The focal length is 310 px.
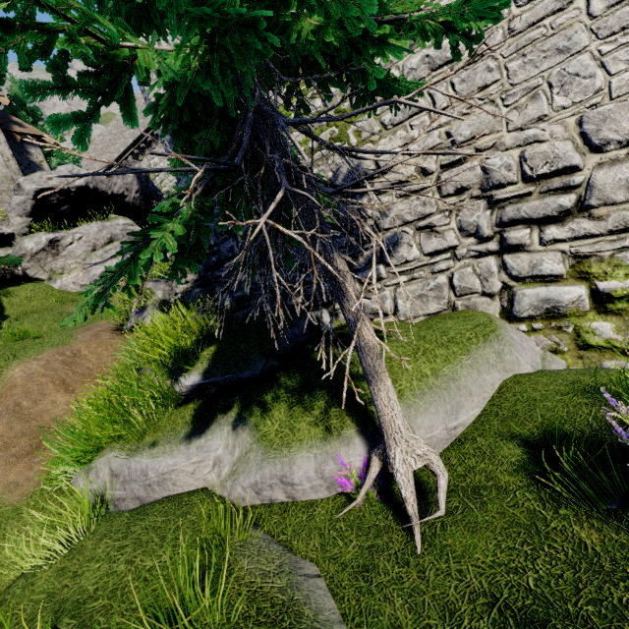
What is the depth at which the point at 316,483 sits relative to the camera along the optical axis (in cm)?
359

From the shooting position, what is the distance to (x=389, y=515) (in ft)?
10.4

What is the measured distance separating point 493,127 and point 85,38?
17.1ft

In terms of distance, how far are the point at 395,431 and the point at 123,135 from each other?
32662 millimetres

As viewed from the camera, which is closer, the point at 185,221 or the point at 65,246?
the point at 185,221

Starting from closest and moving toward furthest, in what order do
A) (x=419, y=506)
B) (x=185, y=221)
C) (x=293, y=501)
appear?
(x=185, y=221) → (x=419, y=506) → (x=293, y=501)

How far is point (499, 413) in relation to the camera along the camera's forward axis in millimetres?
3436

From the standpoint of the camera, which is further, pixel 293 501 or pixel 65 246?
pixel 65 246

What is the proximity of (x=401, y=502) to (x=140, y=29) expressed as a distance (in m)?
6.59

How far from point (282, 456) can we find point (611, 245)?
5.03m

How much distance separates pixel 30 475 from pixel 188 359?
314cm

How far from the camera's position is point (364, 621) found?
2.26m

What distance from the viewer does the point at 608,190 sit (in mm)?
4023

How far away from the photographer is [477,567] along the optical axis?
2340 mm

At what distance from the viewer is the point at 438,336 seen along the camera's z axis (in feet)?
14.3

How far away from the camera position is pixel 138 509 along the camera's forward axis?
153 inches

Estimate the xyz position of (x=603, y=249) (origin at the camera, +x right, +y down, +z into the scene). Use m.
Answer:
(3.82, -0.86, 4.15)

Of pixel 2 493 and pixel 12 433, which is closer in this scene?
pixel 2 493

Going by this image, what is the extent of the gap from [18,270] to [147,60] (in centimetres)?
1445

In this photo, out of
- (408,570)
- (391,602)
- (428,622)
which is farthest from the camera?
(408,570)

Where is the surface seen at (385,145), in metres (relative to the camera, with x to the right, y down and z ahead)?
(1.25, -2.96, 5.53)

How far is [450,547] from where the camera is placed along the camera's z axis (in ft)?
8.39

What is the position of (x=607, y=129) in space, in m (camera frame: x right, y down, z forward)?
(3.73, -2.35, 4.00)
